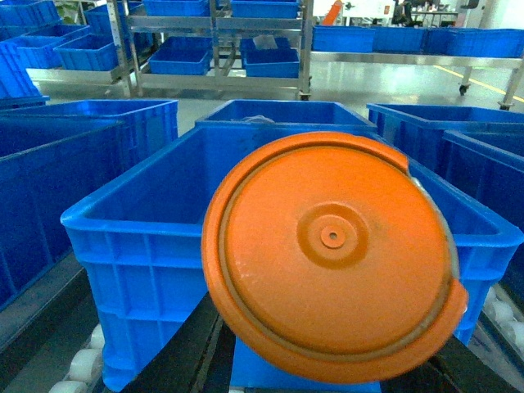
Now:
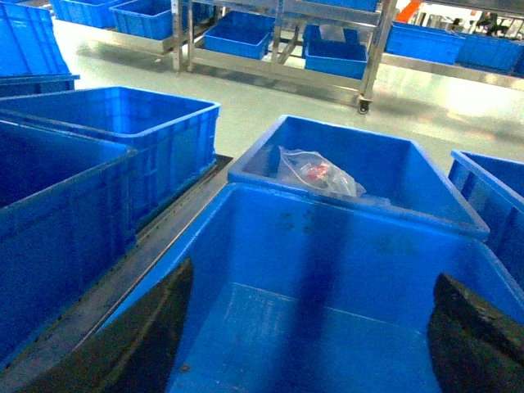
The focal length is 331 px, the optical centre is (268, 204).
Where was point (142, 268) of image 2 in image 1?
hidden
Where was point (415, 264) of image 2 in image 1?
hidden
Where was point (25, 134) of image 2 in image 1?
[32, 126]
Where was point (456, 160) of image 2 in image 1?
[370, 109]
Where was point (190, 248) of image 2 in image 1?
[179, 148]
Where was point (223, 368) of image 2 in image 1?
hidden
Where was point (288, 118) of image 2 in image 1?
[235, 101]
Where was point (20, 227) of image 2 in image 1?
[63, 157]
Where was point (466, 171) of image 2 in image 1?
[377, 113]
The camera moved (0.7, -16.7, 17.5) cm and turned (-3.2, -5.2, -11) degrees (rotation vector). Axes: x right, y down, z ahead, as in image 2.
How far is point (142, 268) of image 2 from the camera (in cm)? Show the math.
Same point in image 1: hidden, so can't triangulate
Estimated depth ≈ 46.8 cm
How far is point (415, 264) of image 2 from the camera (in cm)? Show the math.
Same point in image 1: hidden, so can't triangulate
Estimated depth ≈ 42.8 cm
